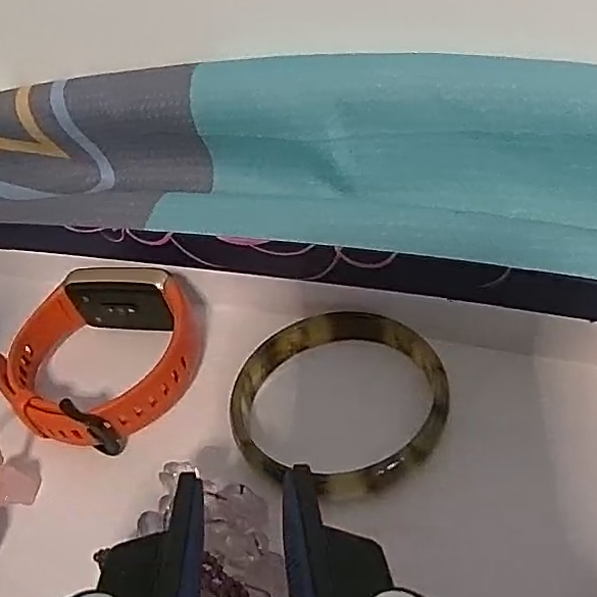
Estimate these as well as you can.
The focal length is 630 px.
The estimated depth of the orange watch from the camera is 21.6 cm.
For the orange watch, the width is 6.8 cm.
